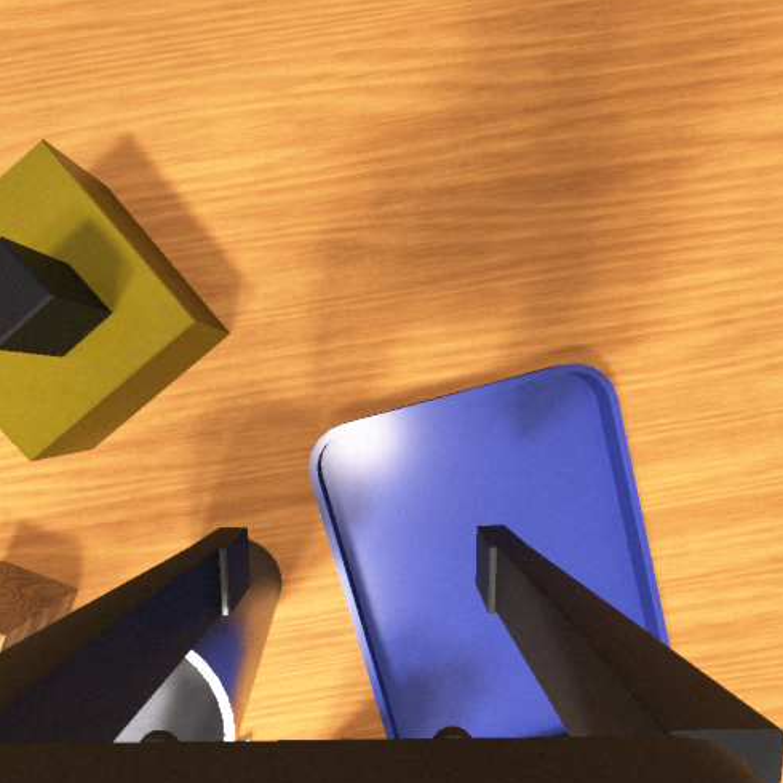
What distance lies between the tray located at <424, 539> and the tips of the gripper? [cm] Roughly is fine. Distance from the fingertips to the tray located at <424, 539>: 8 cm.
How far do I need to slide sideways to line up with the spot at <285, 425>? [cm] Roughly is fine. The TCP must translate sideways to align with the spot at <285, 425>, by 5 cm to the left.
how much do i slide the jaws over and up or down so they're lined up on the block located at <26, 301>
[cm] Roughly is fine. The planar move that aligns the end effector with the block located at <26, 301> is 12 cm to the left and 9 cm up.
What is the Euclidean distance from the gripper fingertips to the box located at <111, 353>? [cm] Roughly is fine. From the fingertips, the distance to the box located at <111, 353> comes to 14 cm.
